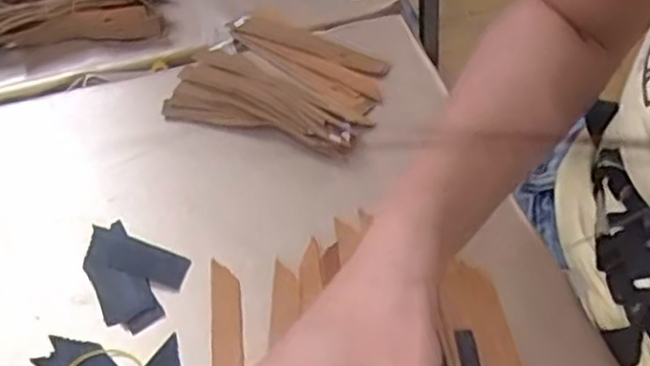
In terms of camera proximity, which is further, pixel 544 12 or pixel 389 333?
pixel 544 12

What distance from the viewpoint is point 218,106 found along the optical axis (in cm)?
48.8

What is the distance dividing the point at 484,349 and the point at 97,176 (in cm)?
26.0

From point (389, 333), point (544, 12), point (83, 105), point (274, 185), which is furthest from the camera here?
point (83, 105)

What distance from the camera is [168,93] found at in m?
0.501

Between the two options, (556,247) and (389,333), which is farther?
(556,247)

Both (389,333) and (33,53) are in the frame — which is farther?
(33,53)

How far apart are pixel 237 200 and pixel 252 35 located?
0.157 metres

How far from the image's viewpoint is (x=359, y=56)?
533 millimetres

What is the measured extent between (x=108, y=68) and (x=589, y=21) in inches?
13.03

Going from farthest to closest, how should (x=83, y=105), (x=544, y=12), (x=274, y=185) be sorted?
(x=83, y=105)
(x=274, y=185)
(x=544, y=12)

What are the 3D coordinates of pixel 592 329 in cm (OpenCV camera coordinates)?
(14.6, 8.1, 42.8)

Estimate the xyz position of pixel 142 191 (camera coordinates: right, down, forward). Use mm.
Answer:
(-120, 6, 453)

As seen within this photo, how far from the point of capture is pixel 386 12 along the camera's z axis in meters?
0.568

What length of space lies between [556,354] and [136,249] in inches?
9.74

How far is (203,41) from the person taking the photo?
1.763 ft

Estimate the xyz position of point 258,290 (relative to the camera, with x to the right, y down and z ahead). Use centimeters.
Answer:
(-4.0, 6.3, 41.8)

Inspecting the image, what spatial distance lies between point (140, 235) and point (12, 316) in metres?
0.089

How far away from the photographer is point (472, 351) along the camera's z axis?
399mm

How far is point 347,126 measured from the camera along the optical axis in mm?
485

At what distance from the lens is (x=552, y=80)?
38.7 cm

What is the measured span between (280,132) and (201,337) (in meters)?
0.153

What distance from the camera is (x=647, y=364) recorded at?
408 millimetres
